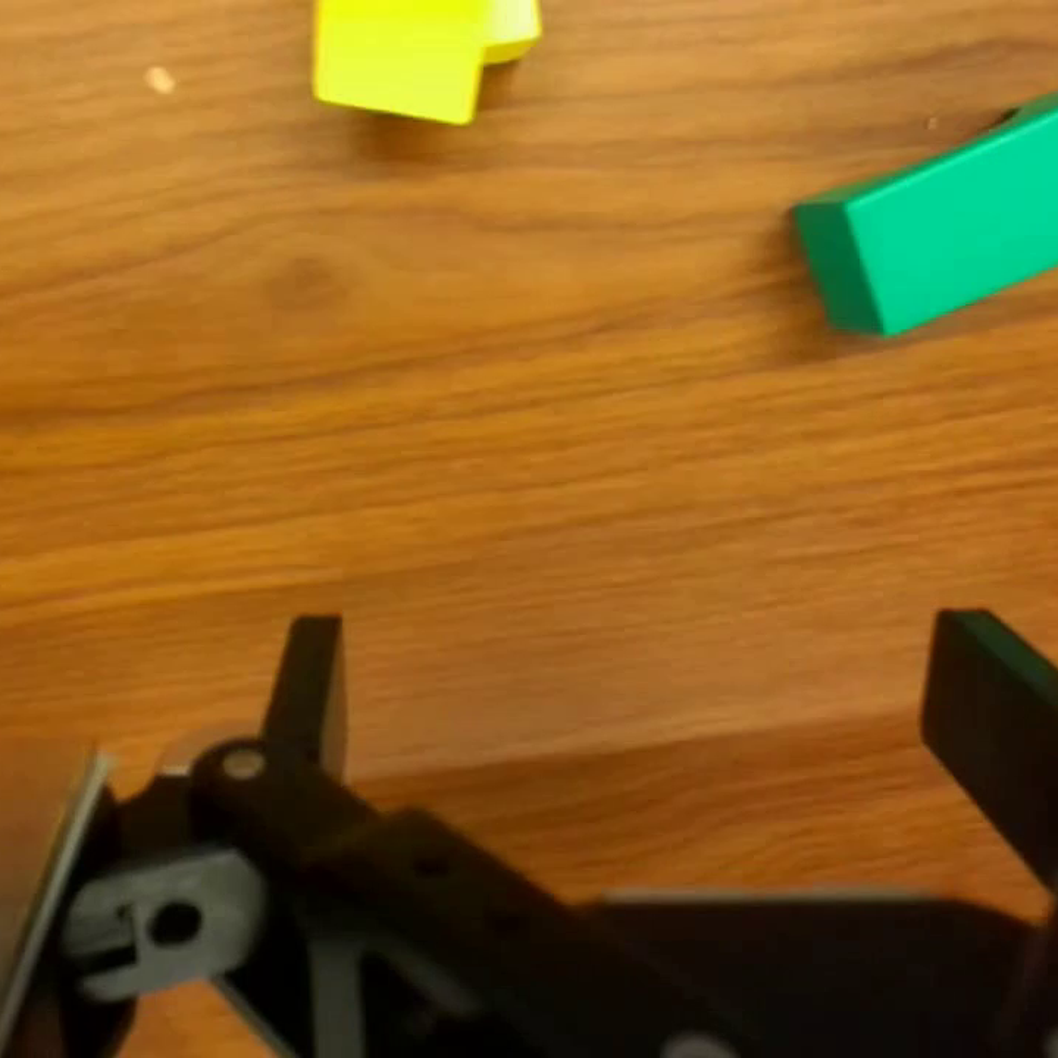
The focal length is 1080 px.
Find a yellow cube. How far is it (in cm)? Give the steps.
Location: (397, 46)
Endpoints: (315, 52), (480, 62)
Apparent size = √((480 - 315)² + (62 - 52)²) = 165 px
Actual size ≈ 3.1 cm
Depth = focal length × actual size / apparent size = 1080 × 3.1 / 165 = 20.3 cm
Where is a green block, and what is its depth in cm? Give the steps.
Location: (926, 237)
Endpoints: (960, 149), (1017, 281)
Apparent size = √((1017 - 960)² + (281 - 149)²) = 144 px
Actual size ≈ 2.9 cm
Depth = focal length × actual size / apparent size = 1080 × 2.9 / 144 = 21.8 cm
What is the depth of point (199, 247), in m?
0.241
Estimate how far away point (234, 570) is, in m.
0.261
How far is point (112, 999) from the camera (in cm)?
11.0
